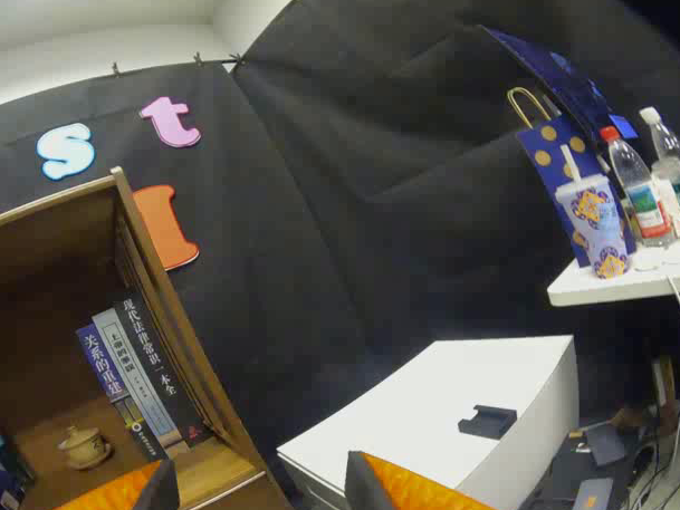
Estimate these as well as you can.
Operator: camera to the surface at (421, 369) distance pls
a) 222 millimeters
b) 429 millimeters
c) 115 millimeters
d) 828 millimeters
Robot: d
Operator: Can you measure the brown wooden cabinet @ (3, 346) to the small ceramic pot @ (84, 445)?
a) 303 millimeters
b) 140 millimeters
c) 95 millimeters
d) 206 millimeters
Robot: a
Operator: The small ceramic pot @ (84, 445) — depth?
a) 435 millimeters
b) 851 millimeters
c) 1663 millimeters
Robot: a
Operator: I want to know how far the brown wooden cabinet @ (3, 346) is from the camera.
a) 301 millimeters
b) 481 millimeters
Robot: b
